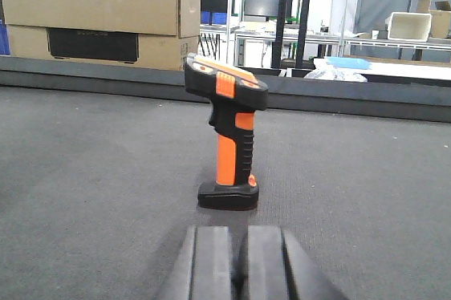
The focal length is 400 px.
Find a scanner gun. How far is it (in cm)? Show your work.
Location: (228, 133)
Endpoints: (226, 65), (226, 209)
Size in pixels = 209 - 65 = 144 px
Real size ≈ 17.7 cm
Depth = focal length * real size / size in pixels = 400 * 17.7 / 144 = 49.2 cm
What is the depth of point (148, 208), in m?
0.491
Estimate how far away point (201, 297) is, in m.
0.086
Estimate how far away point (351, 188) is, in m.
0.581
